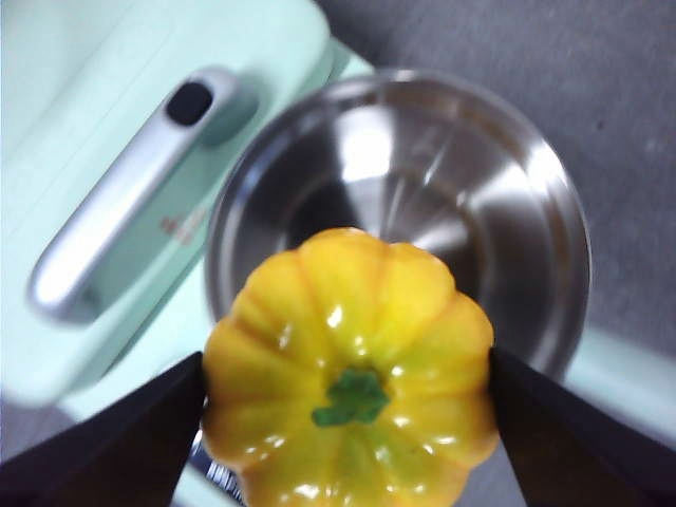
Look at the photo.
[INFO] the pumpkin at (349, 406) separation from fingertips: 0.028 metres.
